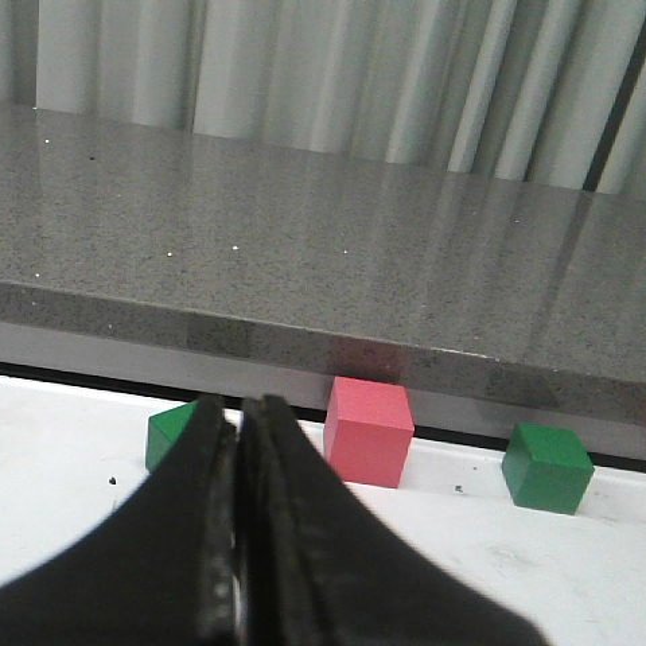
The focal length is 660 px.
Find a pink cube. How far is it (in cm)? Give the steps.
Location: (369, 423)
Opposite edges: (360, 482), (376, 383)
Apparent size = √((376 - 360)² + (482 - 383)²) = 100 px
Physical size ≈ 8.2 cm
Distance from the camera = focal length · physical size / apparent size = 660 · 8.2 / 100 = 54.1 cm
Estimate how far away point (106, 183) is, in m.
0.828
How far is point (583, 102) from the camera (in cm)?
107.3
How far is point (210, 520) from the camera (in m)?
0.079
